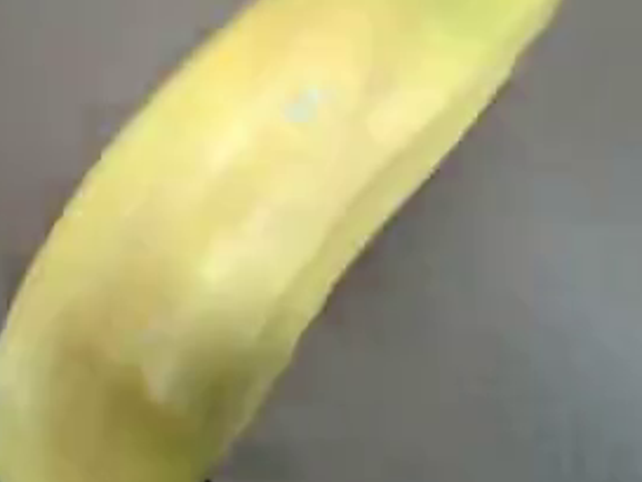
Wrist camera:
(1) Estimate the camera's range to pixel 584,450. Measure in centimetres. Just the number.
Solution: 26.9
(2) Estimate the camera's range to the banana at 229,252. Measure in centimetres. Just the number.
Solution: 13.2
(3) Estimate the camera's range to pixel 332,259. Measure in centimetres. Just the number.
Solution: 14.1
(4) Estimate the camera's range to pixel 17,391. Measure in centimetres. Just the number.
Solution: 13.2
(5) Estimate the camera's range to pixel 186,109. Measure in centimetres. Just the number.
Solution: 13.5
